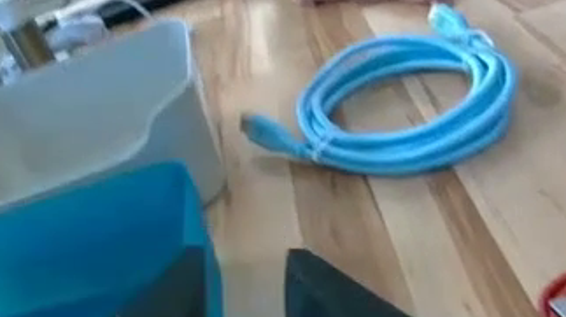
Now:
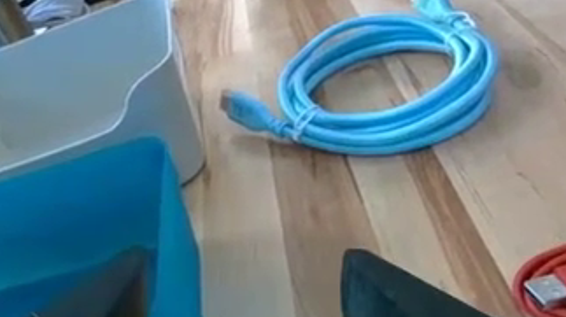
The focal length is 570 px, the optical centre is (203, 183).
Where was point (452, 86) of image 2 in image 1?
[472, 105]
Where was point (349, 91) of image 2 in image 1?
[368, 111]
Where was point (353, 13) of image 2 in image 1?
[370, 33]
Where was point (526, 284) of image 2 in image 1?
[551, 304]
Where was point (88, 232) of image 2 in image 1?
[111, 254]
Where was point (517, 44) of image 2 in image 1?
[536, 61]
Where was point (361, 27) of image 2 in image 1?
[378, 47]
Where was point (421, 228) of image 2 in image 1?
[443, 248]
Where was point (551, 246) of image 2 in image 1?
out of view
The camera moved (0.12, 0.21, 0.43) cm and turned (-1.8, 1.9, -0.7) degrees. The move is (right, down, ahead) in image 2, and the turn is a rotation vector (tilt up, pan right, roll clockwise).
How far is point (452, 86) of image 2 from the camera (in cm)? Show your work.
Match in image 1: (472, 105)
Lens distortion: small
Corrected for the turn = (472, 105) rotated by (1.8, -1.9, 0.7) degrees = (451, 91)
Disparity in y = 91 - 86 = 5 px, too small to triangulate
Depth by eye ≈ 31.7 cm
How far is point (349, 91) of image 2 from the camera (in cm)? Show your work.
Match in image 1: (368, 111)
Lens distortion: small
Corrected for the turn = (368, 111) rotated by (1.8, -1.9, 0.7) degrees = (349, 95)
Disparity in y = 95 - 91 = 4 px, too small to triangulate
Depth by eye ≈ 37.7 cm
